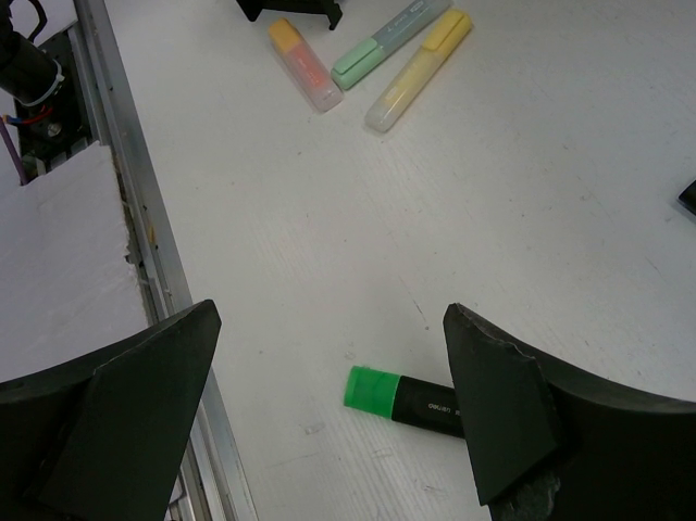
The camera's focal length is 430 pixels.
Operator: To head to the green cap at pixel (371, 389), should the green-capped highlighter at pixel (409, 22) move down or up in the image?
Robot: Down
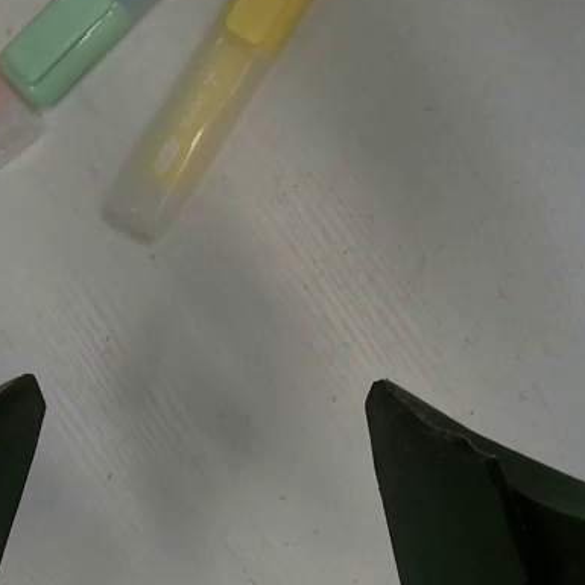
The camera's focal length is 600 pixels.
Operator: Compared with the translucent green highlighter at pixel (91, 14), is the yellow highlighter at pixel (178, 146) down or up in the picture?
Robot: Down
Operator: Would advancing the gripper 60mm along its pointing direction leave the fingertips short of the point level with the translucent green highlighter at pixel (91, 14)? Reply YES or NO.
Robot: YES
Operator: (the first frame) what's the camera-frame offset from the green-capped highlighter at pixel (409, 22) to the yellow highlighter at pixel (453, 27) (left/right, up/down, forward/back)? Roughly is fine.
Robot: 31mm to the right, 18mm down and 26mm back
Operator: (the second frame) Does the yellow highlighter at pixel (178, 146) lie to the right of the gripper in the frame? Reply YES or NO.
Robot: NO
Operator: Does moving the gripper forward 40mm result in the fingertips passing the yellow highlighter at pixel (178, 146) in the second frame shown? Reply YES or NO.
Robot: NO
